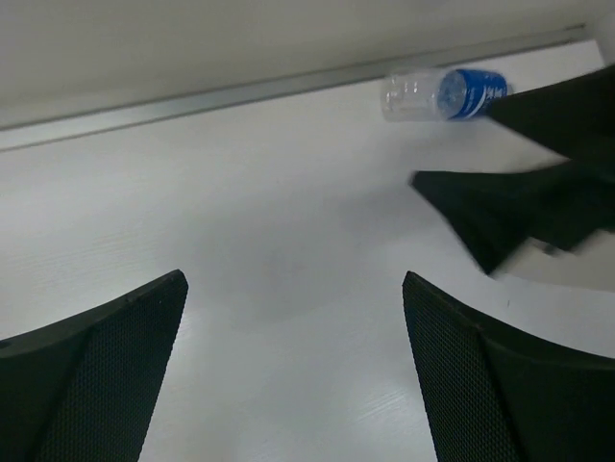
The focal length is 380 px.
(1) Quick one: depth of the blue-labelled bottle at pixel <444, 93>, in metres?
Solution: Approx. 0.532 m.
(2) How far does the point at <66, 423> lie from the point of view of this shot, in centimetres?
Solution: Approx. 7.5 cm.
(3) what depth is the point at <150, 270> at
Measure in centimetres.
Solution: Approx. 41.5 cm.
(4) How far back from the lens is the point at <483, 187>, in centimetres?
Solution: Approx. 19.9 cm.
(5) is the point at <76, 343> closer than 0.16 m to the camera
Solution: Yes.
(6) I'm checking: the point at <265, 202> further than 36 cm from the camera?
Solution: Yes.
